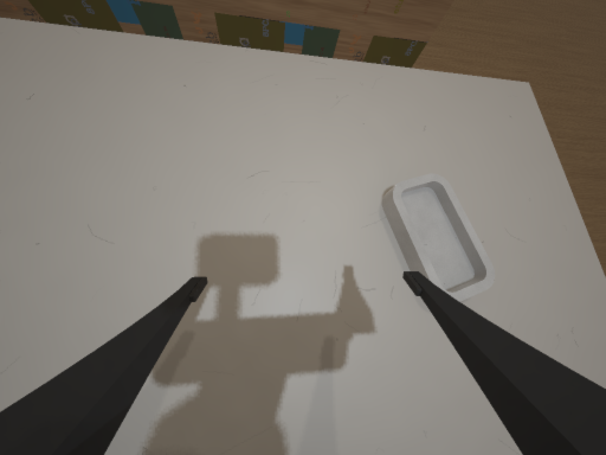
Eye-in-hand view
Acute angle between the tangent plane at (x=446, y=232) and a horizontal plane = 1°
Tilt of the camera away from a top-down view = 18°
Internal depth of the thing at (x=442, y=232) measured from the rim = 12 millimeters
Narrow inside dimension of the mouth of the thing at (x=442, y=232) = 49 millimeters
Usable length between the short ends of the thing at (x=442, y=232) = 98 millimeters
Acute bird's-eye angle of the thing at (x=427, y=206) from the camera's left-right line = 71°
